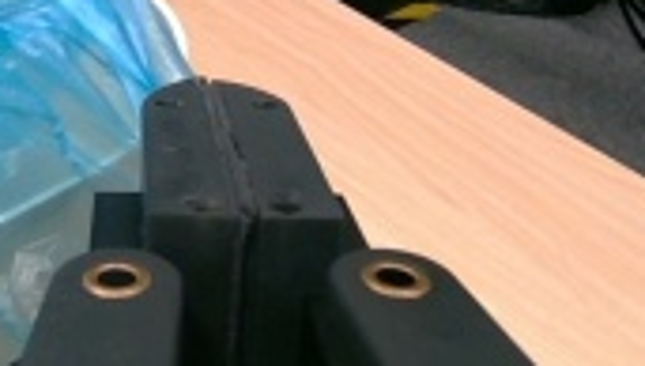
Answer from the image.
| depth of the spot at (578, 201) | 56.4 cm |
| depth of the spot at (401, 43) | 67.7 cm |
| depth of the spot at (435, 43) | 177.9 cm |
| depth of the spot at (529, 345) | 47.9 cm |
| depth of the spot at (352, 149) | 57.7 cm |
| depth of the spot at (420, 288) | 7.7 cm |
